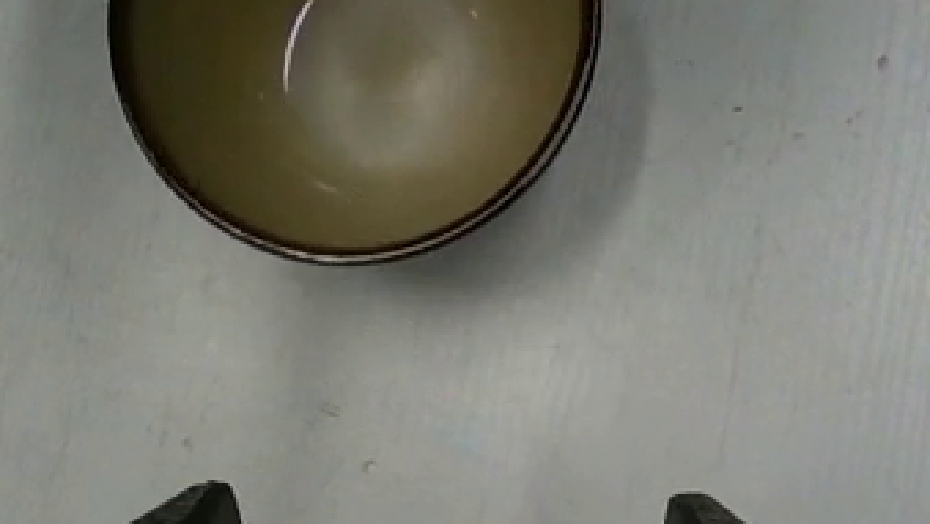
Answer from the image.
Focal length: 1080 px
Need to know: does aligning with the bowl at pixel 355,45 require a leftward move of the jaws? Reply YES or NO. YES
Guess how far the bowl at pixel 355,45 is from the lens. 290 mm
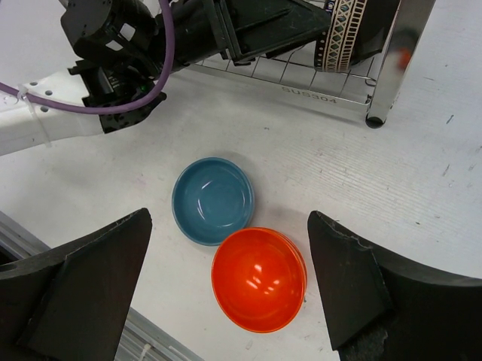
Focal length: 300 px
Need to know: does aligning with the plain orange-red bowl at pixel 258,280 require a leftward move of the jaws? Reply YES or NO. NO
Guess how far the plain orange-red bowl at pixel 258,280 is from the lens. 346 mm
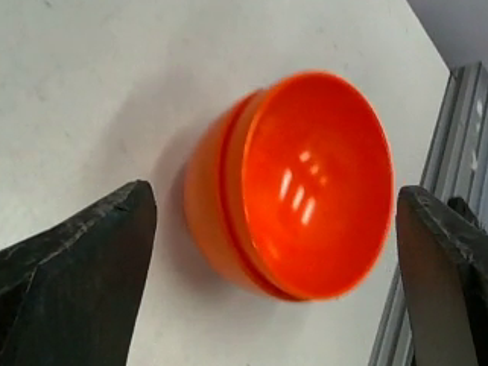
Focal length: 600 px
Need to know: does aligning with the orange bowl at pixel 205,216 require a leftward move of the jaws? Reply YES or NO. YES
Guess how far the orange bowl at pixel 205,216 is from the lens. 276 mm
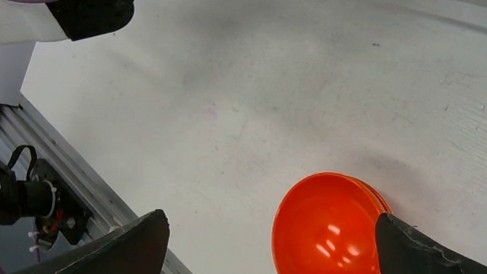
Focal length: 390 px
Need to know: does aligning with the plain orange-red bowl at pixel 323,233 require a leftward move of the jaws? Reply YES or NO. NO
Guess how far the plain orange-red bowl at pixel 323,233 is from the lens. 341 mm
